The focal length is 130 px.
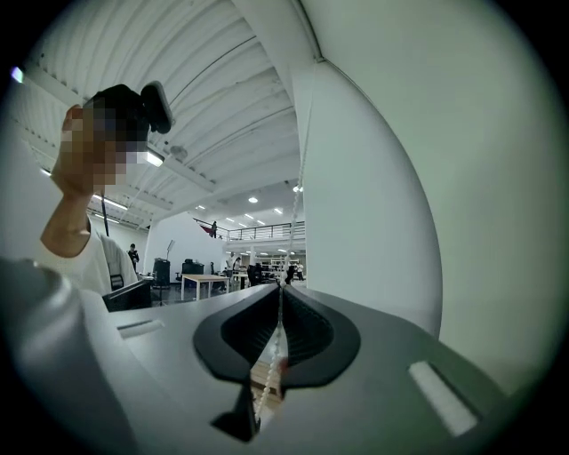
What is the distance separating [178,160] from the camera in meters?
1.573

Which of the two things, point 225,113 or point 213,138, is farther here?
point 213,138

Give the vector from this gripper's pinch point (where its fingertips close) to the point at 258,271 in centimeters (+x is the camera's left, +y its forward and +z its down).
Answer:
(71.9, 371.3, 141.7)

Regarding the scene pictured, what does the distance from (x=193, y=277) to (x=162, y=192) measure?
2.106 metres

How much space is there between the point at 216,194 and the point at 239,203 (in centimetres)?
227.5

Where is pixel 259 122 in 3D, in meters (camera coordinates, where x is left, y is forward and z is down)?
(0.244, 1.193, -1.039)

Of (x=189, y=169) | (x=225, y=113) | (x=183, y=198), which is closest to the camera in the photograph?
(x=225, y=113)

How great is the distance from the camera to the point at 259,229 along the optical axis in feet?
16.254

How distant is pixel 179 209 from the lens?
2696mm

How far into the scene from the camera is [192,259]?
424.4 centimetres

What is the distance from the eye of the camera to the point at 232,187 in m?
2.026

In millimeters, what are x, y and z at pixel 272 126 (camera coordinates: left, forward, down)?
(109, 1257, -1023)

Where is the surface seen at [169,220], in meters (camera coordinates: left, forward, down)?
(3.858, 3.773, -0.044)

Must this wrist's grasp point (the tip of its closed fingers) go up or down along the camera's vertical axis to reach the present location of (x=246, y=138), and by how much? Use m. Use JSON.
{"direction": "up", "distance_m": 1.036}

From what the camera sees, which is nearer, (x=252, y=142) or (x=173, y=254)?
(x=252, y=142)

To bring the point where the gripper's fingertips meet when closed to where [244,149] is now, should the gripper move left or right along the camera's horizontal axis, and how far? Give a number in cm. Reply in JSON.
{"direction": "left", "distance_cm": 48.7}

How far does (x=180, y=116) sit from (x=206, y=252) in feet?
15.445

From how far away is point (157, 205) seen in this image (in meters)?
2.571

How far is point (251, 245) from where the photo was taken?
15.973ft

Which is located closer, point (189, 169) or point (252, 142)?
point (252, 142)

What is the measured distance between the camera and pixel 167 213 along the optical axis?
115.53 inches

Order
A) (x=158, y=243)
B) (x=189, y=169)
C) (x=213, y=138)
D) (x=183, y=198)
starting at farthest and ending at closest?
(x=158, y=243)
(x=183, y=198)
(x=189, y=169)
(x=213, y=138)

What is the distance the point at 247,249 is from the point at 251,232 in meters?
0.651

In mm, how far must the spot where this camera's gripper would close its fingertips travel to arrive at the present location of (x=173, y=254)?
5332

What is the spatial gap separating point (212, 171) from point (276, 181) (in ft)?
3.563

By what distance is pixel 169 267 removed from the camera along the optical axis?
11.664 ft

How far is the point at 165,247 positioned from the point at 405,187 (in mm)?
5466
